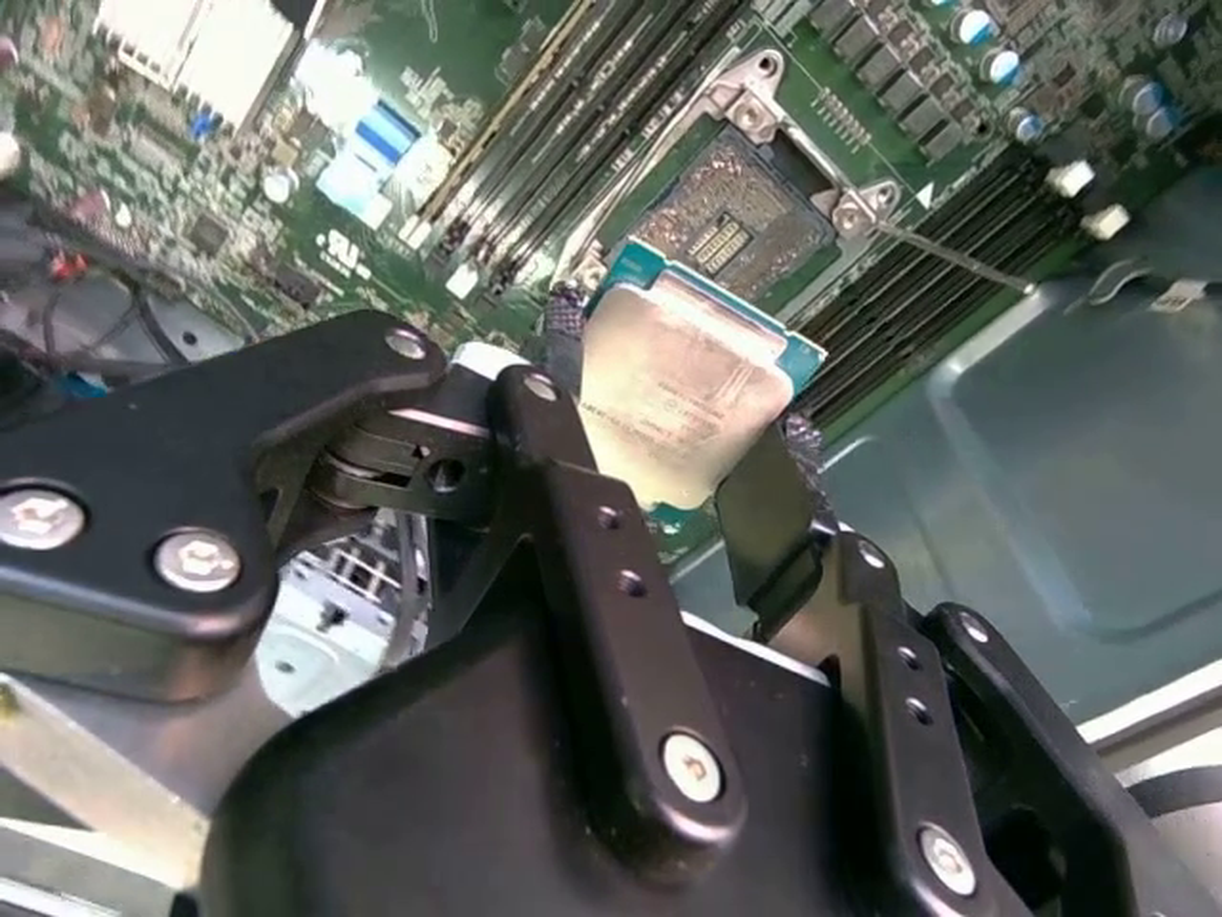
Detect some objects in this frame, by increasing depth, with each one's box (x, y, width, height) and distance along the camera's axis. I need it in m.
- blue-topped capacitor: [980, 48, 42, 38]; 0.213 m
- silver heatsink: [94, 0, 198, 128]; 0.217 m
- blue-topped capacitor: [1121, 76, 44, 42]; 0.219 m
- blue-topped capacitor: [1006, 107, 40, 38]; 0.220 m
- blue-topped capacitor: [1136, 107, 44, 34]; 0.222 m
- green motherboard: [0, 0, 1222, 418]; 0.239 m
- metal CPU socket: [628, 128, 208, 174]; 0.244 m

